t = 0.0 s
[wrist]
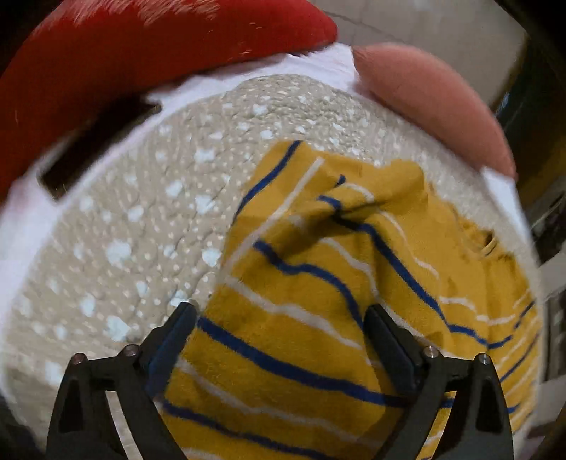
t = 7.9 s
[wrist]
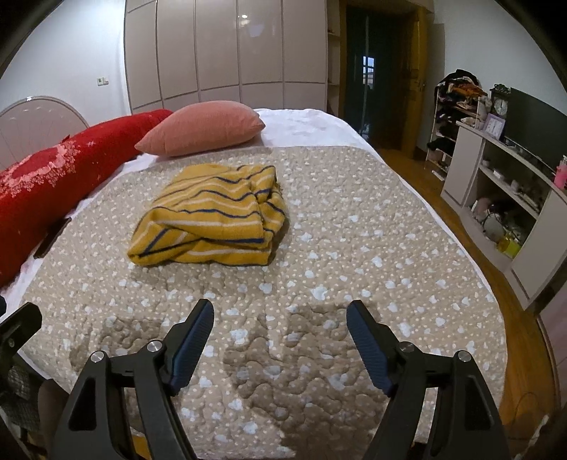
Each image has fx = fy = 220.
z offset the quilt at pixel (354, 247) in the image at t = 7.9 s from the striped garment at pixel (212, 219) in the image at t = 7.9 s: 0.05 m
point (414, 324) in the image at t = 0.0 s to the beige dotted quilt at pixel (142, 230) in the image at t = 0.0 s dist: 0.16 m
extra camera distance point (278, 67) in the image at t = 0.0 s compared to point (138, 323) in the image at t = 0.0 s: 0.23 m
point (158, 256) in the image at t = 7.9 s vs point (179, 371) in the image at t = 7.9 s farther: Point (158, 256) in the image at t = 7.9 s
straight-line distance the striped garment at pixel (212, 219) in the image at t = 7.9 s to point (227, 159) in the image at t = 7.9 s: 0.38 m
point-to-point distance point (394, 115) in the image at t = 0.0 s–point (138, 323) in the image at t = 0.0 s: 0.44 m
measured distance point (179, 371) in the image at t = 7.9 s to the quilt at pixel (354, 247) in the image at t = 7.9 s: 0.26 m
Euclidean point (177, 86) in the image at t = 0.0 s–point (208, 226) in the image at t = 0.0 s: 0.24 m
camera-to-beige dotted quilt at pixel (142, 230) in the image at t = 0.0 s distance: 0.11 m
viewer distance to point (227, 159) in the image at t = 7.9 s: 0.55 m
